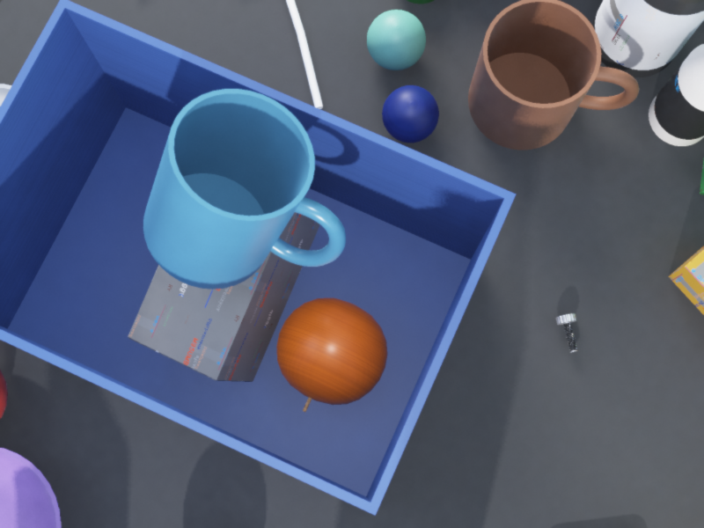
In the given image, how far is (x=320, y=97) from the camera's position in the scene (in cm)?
77.0

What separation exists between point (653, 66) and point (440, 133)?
169 mm

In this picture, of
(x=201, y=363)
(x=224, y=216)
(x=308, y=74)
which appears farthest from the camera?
(x=308, y=74)

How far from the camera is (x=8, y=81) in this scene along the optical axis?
0.776m

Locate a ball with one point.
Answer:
(410,113)

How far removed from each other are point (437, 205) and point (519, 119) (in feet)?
0.342

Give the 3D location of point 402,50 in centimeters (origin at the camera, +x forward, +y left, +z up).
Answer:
(74.1, -3.8, 15.9)

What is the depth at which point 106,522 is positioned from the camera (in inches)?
27.81

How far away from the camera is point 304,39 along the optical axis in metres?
0.778

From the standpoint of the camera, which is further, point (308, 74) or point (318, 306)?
point (308, 74)

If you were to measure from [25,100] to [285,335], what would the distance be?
224 millimetres

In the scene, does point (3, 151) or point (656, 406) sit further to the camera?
point (656, 406)

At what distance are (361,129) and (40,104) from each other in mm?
207

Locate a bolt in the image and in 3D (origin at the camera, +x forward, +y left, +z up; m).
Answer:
(568, 329), at (0.726, -0.158, -0.048)

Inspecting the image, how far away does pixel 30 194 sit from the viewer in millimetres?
672

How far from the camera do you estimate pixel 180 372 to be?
72.6 cm

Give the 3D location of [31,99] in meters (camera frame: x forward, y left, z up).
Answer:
(0.614, 0.198, 0.102)

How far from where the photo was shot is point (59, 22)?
607mm

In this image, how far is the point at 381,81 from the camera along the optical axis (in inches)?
30.57
